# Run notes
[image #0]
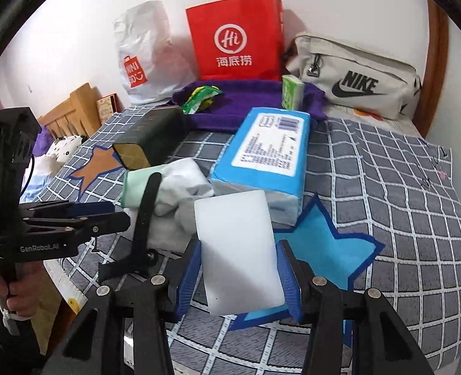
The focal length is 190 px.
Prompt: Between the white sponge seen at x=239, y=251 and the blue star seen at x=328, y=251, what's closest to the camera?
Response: white sponge

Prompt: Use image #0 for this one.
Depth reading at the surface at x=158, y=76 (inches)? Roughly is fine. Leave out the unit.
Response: 17

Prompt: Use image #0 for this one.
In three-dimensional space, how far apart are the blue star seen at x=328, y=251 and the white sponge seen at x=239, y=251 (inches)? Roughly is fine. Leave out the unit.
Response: 4

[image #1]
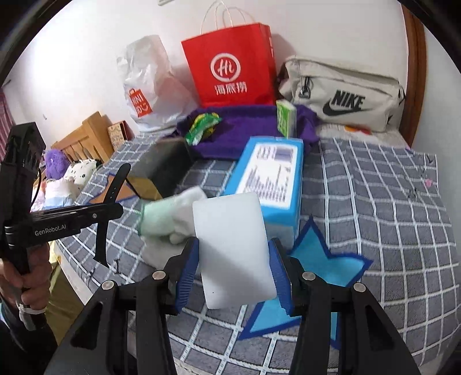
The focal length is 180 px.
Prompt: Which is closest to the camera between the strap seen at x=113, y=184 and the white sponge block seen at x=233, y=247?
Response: white sponge block

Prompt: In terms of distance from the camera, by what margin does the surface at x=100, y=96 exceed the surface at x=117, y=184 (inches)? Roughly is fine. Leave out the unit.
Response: 19

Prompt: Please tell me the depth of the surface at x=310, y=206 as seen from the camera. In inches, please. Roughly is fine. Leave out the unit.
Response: 9

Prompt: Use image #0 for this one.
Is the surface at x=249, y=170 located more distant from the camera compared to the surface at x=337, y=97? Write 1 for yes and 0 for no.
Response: 0

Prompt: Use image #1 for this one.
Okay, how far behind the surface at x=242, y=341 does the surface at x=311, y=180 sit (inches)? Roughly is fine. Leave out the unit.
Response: 5

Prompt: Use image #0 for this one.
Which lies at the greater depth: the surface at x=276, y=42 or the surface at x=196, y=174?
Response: surface at x=276, y=42

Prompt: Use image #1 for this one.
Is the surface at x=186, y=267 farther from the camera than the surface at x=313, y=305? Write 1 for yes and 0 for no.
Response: 1

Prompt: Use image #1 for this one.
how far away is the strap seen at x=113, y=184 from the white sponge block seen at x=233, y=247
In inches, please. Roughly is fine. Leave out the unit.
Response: 7

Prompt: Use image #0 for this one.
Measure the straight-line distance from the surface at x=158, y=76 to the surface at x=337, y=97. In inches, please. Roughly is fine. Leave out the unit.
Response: 18

